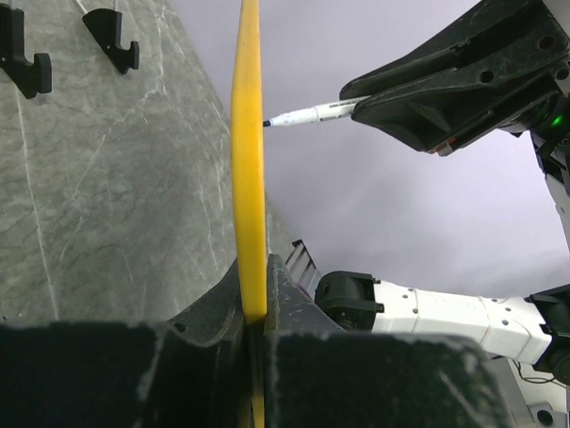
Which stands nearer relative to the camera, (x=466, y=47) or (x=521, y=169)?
(x=466, y=47)

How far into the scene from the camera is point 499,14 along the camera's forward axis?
21.7cm

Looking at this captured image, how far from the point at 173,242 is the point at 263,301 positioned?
0.338m

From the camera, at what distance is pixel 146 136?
17.06 inches

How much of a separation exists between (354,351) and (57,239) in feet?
0.997

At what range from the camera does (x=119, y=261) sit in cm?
32.3

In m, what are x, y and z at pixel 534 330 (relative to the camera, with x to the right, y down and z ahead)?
(0.274, 0.128, 0.403)

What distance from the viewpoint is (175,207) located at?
43.1 centimetres

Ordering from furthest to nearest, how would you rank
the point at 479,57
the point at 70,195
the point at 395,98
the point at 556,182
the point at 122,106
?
the point at 122,106
the point at 556,182
the point at 70,195
the point at 479,57
the point at 395,98

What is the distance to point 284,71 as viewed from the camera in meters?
0.680

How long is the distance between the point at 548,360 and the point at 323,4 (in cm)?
61.4

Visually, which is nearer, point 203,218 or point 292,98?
point 203,218

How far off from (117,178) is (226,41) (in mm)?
441

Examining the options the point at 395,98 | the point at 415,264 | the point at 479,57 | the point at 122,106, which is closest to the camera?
the point at 395,98

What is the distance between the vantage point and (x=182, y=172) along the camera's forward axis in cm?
47.4

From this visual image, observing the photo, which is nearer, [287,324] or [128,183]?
[287,324]

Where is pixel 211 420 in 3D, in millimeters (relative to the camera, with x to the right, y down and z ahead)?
(-12, 34, 60)

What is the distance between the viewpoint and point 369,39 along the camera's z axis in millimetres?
633

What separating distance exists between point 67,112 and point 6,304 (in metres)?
0.189

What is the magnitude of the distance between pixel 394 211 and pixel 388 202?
22mm

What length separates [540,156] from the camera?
0.344 metres

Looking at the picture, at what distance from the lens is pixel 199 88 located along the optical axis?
2.045ft

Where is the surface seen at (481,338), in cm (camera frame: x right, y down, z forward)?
(22.2, 14.1, 41.4)
